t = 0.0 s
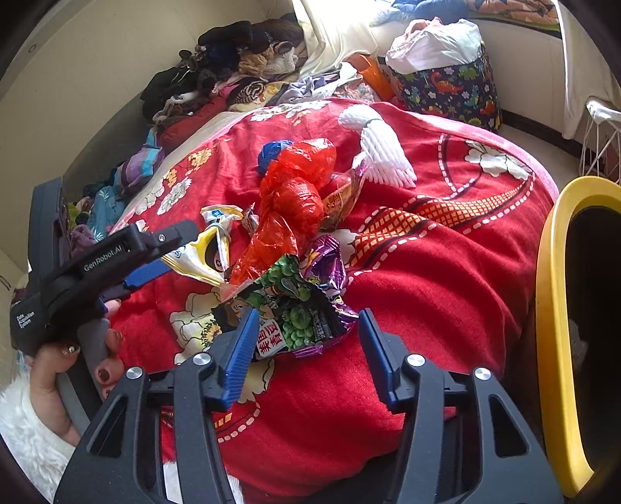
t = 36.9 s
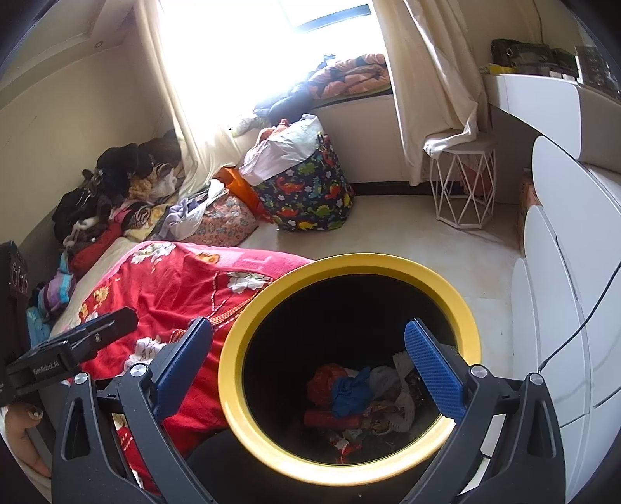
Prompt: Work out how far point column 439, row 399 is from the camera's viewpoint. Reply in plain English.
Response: Its depth is about 0.071 meters.

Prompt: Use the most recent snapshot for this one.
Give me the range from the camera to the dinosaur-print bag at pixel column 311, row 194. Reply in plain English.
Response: 1.206 meters.

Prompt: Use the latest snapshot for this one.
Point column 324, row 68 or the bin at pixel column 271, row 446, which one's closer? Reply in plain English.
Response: The bin at pixel column 271, row 446.

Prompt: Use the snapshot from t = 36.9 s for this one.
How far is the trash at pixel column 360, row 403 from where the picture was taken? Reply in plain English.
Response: About 0.298 meters from the camera.

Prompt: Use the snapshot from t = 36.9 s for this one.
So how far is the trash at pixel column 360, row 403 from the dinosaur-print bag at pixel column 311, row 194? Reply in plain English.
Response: They're about 1.054 meters apart.

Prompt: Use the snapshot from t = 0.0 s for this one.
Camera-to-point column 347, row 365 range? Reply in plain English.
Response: The camera is 0.132 meters from point column 347, row 365.

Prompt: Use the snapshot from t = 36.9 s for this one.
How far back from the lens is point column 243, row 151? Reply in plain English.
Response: Roughly 1.695 meters from the viewpoint.

